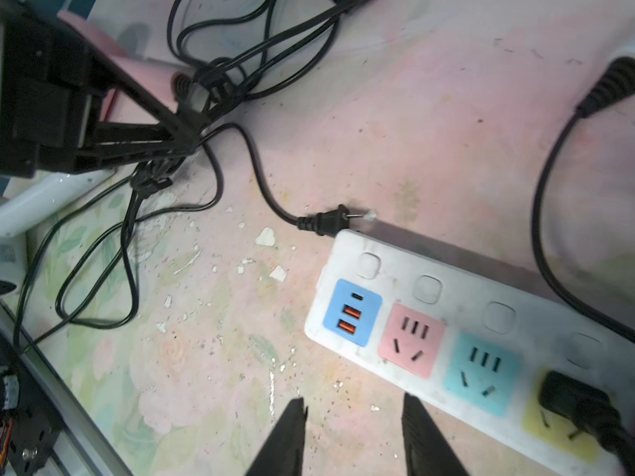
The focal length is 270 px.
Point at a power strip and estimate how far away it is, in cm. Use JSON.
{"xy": [454, 336], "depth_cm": 16.4}
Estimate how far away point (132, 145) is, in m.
0.172
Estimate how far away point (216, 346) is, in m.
0.252
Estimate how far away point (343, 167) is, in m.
0.241
